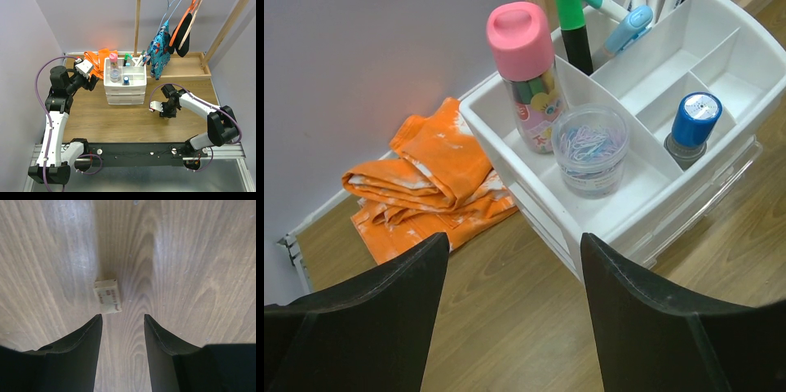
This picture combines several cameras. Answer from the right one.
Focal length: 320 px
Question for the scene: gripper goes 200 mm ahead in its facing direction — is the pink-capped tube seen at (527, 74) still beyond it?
no

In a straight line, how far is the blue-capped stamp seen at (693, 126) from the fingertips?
158 mm

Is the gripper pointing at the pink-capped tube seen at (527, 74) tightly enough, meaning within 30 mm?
yes

